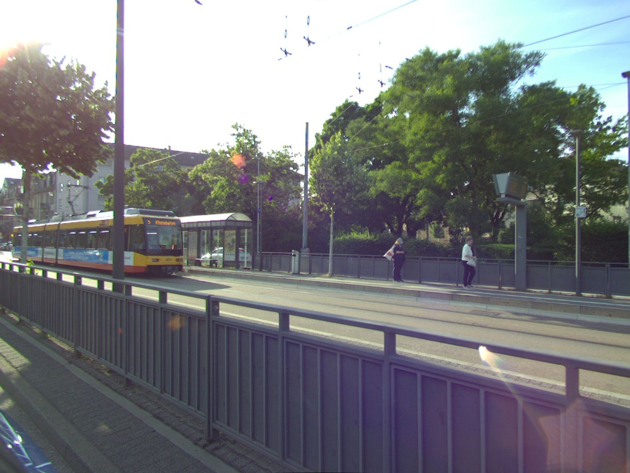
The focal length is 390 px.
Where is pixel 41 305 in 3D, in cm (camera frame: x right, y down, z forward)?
(-381, 93, 555)

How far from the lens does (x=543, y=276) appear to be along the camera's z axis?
11.7 metres

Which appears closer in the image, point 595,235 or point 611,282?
point 611,282

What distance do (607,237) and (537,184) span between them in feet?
14.3

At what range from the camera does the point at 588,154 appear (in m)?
32.5

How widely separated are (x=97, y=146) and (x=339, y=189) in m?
9.21

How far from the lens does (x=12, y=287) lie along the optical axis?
686 centimetres

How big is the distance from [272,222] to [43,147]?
2570cm

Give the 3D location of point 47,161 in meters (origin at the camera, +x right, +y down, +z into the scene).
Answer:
(-5.97, -1.63, 8.89)

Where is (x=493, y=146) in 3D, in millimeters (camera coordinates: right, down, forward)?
(9488, -4644, 20660)

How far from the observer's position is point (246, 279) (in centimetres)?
1712

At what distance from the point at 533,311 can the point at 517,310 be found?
0.33 m

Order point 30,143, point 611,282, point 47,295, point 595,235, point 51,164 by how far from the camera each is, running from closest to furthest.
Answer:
point 47,295 < point 30,143 < point 51,164 < point 611,282 < point 595,235

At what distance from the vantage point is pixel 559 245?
23118mm

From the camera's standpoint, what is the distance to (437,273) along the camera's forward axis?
14.1m

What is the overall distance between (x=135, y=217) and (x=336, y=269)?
9.74 meters

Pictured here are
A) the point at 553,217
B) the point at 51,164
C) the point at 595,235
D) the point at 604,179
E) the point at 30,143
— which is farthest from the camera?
the point at 604,179

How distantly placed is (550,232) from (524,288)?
51.6 ft

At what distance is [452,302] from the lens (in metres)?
10.7

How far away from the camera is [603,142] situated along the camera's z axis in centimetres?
3187

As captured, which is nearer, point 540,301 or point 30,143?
point 30,143

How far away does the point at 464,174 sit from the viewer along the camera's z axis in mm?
19793

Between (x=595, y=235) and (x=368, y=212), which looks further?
(x=368, y=212)
